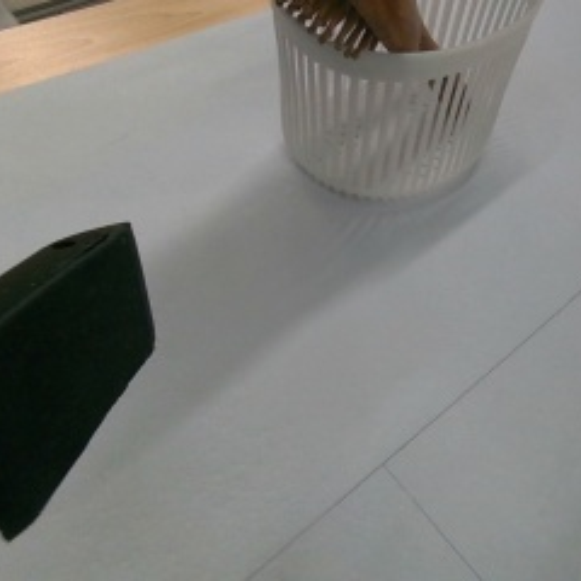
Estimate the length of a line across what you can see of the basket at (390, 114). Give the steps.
Physical span ≈ 11.1 cm
Edge pixels: (281, 101), (501, 97)
Span in the image = √((501 − 281)² + (101 − 97)²) = 220 px
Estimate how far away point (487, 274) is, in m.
0.270
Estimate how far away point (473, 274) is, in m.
0.269
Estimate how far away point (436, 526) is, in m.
0.198
